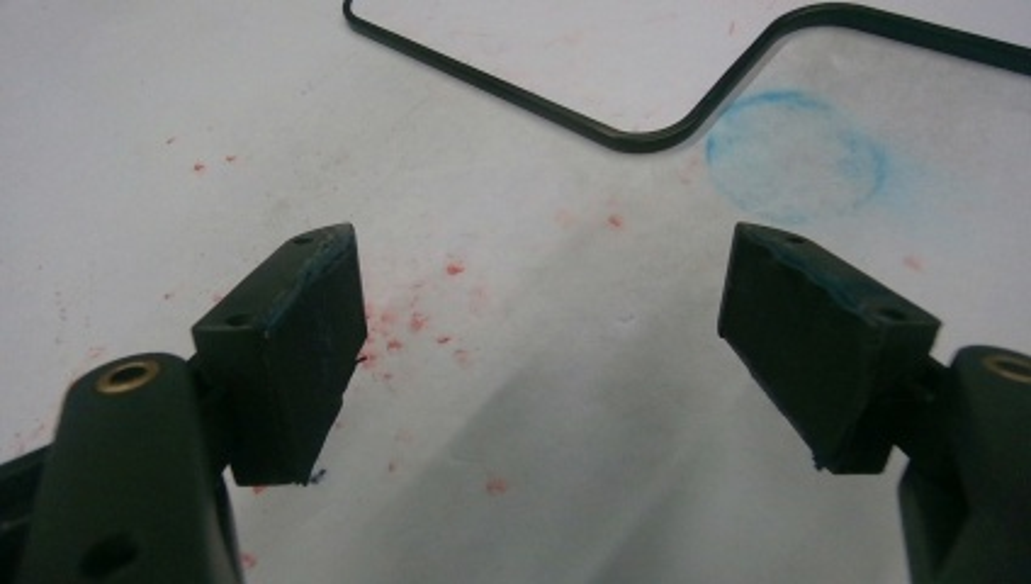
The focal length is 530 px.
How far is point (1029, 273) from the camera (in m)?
0.118
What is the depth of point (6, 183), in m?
0.199
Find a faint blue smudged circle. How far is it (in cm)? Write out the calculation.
Location: (796, 166)
Opposite edges: (729, 110), (851, 211)
Apparent size = √((851 - 729)² + (211 - 110)²) = 158 px
Real size ≈ 4.5 cm
Distance from the camera = focal length × real size / apparent size = 530 × 4.5 / 158 = 15.1 cm
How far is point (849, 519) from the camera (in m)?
0.100
